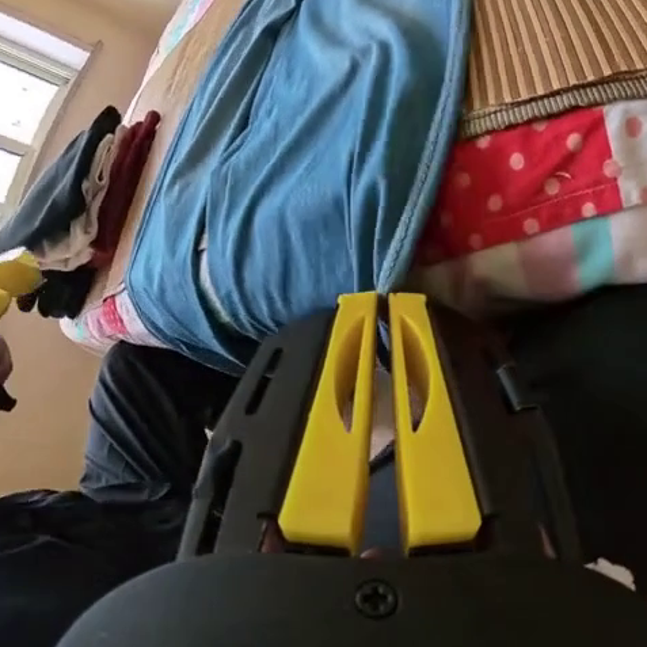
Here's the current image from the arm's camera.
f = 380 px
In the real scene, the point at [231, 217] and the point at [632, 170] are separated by 278 millimetres, point to point.
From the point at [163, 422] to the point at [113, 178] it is 479 millimetres.
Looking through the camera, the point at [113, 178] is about 673 millimetres away.
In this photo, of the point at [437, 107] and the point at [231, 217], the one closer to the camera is the point at [437, 107].
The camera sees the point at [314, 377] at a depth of 90 millimetres.
